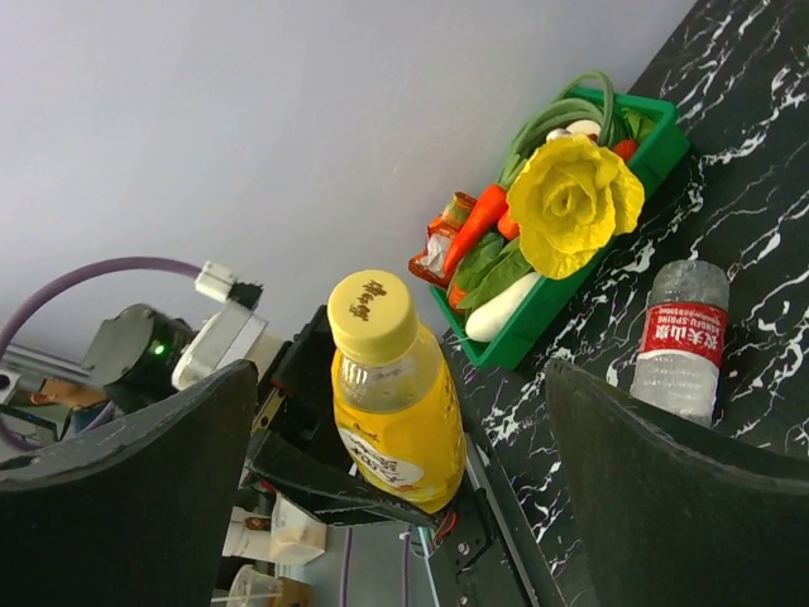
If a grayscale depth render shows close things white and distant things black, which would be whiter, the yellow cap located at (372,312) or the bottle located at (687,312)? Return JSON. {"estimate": "the yellow cap"}
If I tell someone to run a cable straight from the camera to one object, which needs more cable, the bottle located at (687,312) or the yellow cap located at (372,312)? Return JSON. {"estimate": "the bottle"}
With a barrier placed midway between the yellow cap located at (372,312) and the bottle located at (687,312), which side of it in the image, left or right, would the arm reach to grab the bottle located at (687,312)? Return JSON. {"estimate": "right"}
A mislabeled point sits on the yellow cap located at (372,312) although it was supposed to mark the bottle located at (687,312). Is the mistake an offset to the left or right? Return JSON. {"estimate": "left"}
